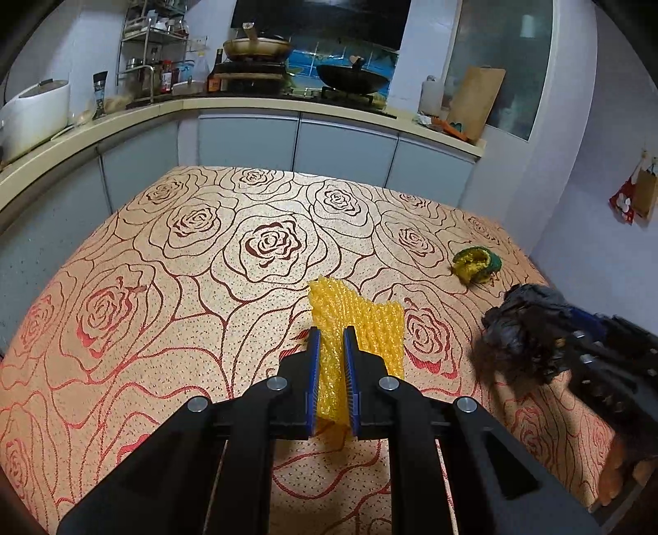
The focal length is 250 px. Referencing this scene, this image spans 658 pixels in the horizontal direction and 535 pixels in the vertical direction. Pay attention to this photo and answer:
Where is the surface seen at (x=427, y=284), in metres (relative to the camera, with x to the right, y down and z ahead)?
(0.099, 0.010, 0.241)

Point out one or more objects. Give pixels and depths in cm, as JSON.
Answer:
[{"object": "rose-patterned tablecloth", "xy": [164, 255], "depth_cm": 20.5}, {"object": "worn green-and-yellow scouring sponge", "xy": [477, 262], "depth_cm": 23.1}]

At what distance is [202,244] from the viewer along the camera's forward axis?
226mm

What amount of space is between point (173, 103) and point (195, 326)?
2.694ft

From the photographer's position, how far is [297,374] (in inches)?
3.20

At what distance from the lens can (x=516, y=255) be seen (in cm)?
34.7

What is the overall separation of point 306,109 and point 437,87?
0.896 m

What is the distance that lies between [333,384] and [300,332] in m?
0.071

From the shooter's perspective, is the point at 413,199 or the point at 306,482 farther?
the point at 413,199

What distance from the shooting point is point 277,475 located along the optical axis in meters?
0.099

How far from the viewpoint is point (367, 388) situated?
0.073 meters

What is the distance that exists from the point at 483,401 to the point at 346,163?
2.878 feet

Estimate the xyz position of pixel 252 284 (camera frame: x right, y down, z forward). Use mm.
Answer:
(-62, 9, 200)

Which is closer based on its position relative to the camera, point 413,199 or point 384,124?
point 413,199

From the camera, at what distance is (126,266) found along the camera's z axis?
0.600 feet

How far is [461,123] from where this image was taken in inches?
34.43

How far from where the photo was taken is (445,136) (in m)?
0.811

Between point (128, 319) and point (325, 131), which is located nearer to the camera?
point (128, 319)
